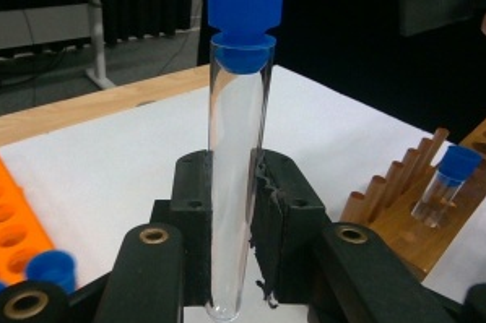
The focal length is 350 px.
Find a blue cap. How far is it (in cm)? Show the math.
Pixel: (460, 161)
Edge pixels: (452, 179), (467, 148)
Size in pixels = √((467 - 452)² + (179 - 148)²) = 34 px
Physical size ≈ 1.9 cm
Distance = focal length × physical size / size in pixels = 350 × 1.9 / 34 = 19.6 cm
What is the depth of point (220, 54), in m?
0.07
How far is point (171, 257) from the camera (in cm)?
6.6
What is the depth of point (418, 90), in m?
0.84
